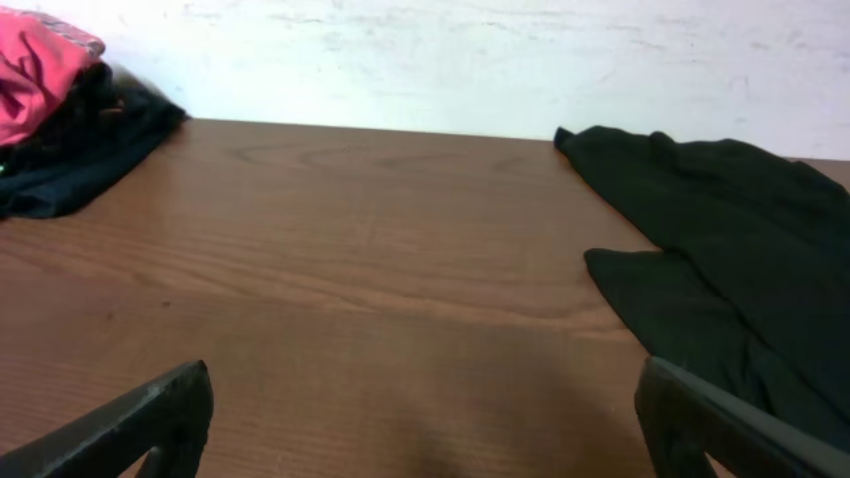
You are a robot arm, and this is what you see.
- My fingers vs the black garment at (x=731, y=303): how far apart, left to right in millimeters?
- 234mm to the right
- How far must the end effector move forward until its tips are level with the black garment at (x=731, y=303) in millimeters?
- 204mm
